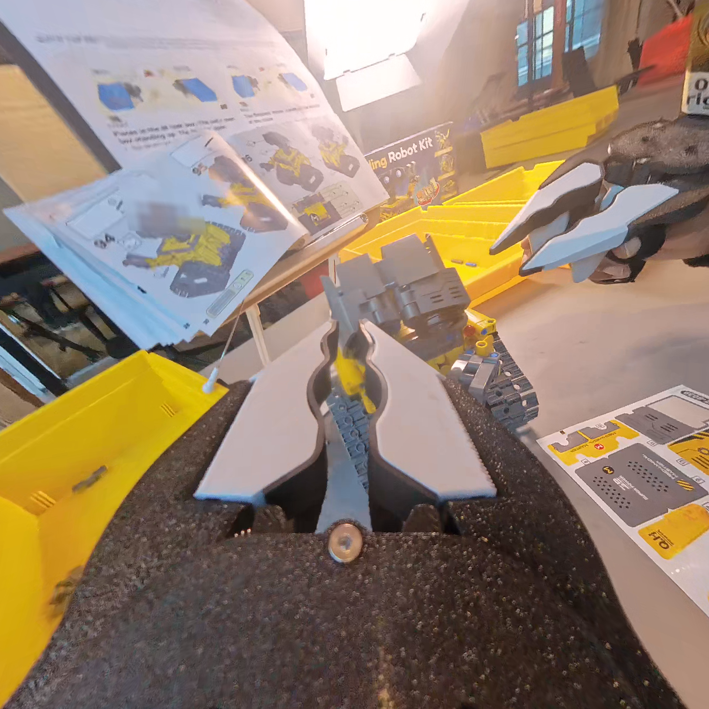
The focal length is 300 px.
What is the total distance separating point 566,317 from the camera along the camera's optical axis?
1.165ft

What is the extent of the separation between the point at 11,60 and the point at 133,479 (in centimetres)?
38.8

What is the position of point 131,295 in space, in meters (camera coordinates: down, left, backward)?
(-0.043, 0.162, -0.216)

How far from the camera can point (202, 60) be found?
30.9 centimetres

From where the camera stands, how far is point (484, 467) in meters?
0.069

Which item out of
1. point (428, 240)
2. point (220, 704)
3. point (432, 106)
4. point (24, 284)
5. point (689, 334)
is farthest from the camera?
point (24, 284)

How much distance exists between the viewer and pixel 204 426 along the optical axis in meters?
0.079

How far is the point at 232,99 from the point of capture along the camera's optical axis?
31.6cm

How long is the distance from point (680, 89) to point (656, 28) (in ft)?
13.055

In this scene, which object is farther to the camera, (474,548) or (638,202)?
(638,202)

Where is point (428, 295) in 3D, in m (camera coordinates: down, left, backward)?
(-0.034, -0.043, -0.170)

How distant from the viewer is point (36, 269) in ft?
3.894

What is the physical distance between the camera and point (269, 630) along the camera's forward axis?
0.042 meters

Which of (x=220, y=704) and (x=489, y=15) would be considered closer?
(x=220, y=704)

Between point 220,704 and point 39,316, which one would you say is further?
point 39,316

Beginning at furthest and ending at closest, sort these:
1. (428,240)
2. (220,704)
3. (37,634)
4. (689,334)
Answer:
(689,334), (37,634), (428,240), (220,704)

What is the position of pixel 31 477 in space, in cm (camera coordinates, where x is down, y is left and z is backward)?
(14.1, 37.2, -34.2)

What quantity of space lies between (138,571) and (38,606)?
341mm

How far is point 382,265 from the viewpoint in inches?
6.98

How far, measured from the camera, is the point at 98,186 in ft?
0.728

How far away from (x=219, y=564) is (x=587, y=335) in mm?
390

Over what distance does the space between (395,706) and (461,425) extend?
55 millimetres

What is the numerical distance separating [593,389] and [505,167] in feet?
2.889
